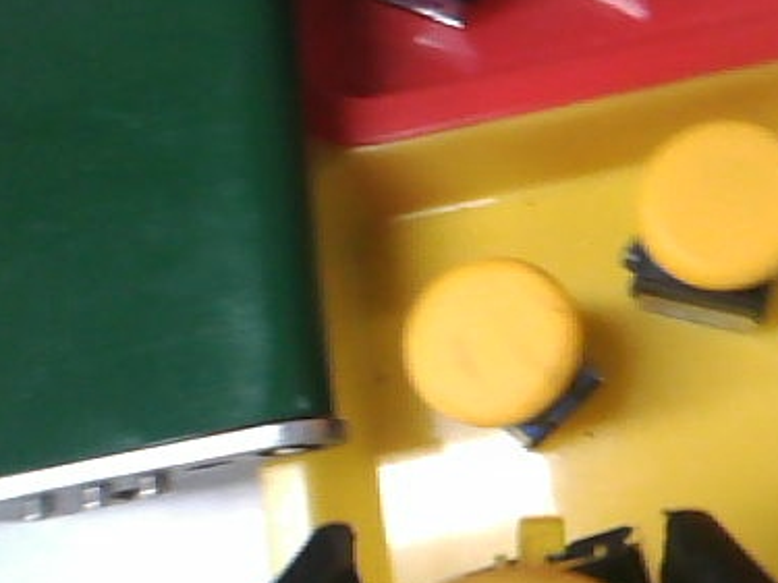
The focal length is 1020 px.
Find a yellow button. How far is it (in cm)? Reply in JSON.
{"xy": [725, 189], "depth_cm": 21.9}
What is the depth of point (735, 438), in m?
0.283
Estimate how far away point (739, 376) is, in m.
0.286
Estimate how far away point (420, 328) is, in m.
0.222
